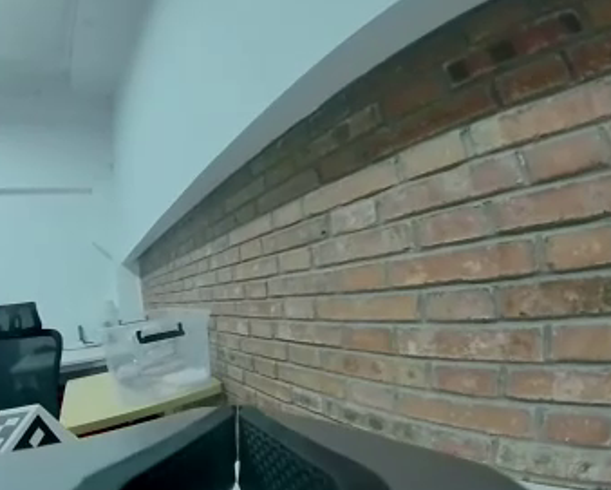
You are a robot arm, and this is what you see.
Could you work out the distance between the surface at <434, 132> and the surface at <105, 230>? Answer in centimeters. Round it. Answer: 242 centimeters
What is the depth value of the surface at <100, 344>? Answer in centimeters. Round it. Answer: 158 centimeters
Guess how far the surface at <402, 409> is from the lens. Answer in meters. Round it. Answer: 0.45 meters
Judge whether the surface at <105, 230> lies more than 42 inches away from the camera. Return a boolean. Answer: true
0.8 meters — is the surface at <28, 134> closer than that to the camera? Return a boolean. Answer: false
